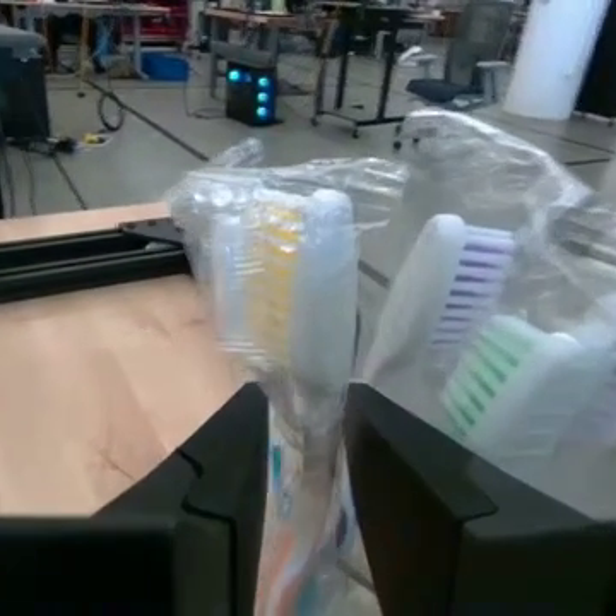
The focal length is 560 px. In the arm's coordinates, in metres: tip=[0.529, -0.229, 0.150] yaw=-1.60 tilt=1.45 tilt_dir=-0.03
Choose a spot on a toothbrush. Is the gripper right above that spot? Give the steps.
Toothbrush: at (305, 283)
Where the gripper would land: (307, 403)
Gap right in the picture ≈ -0.003 m
Gap up in the picture ≈ -0.002 m
Picture right, in the arm's axes = (cos(yaw), sin(yaw)) = (cos(-1.60), sin(-1.60)) = (-0.029, -1.000)
Picture up, in the arm's axes = (-sin(yaw), cos(yaw)) = (1.000, -0.029)
Move = gap right × picture right + gap up × picture up = -0.003 × (-0.029, -1.000) + (-0.002) × (1.000, -0.029) = (-0.002, 0.003) m
New position = tip + move = (0.529, -0.229) + (-0.002, 0.003) = (0.527, -0.226) m
Length of the move = √((-0.002)² + 0.003²) = 0.004 m
Lined up (within 0.02 m)? 0.004 < 0.02, so yes
